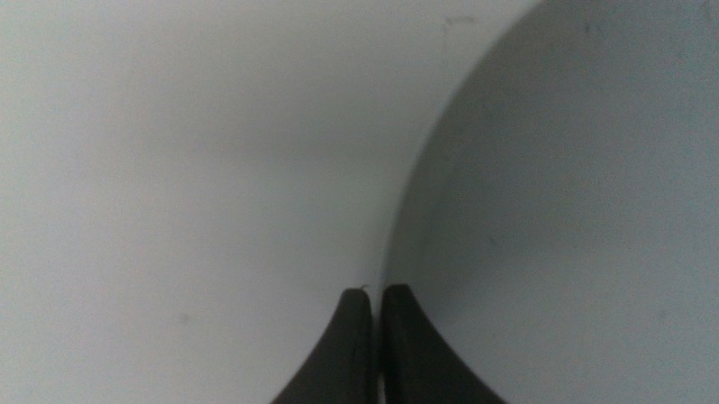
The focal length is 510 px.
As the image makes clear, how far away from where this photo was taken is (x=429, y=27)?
14.0 centimetres

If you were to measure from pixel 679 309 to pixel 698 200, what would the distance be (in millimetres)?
34

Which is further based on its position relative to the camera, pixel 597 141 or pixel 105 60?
pixel 597 141

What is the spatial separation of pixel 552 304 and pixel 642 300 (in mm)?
30

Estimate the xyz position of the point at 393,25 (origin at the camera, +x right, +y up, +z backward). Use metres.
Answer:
(0.009, 0.048, -0.138)

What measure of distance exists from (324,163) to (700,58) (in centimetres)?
11.5

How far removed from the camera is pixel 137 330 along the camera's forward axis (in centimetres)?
13.2

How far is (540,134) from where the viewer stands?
142mm

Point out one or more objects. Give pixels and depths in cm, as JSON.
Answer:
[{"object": "grey bowl", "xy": [573, 213], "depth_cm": 14.6}]

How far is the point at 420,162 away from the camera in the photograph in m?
0.139

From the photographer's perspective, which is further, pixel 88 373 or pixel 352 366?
pixel 88 373

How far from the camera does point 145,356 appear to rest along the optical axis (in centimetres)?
13.3

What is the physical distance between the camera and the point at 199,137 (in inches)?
5.17

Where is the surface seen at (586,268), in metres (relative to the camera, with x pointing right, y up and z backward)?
(0.066, -0.019, -0.149)

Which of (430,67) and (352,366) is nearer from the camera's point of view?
(352,366)

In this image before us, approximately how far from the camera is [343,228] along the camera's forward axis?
14.0 cm

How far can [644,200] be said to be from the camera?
0.151 m
